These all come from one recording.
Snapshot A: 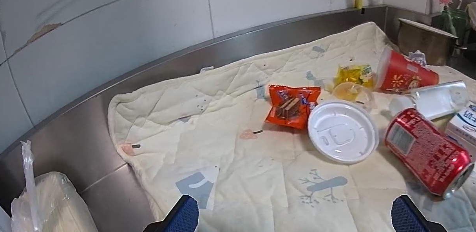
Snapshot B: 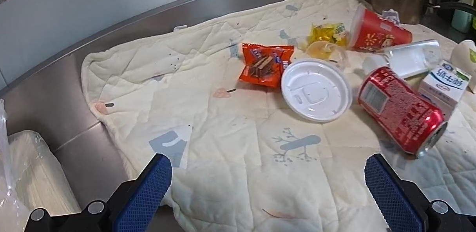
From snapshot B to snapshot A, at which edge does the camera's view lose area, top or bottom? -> bottom
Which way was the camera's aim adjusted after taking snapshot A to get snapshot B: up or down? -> down
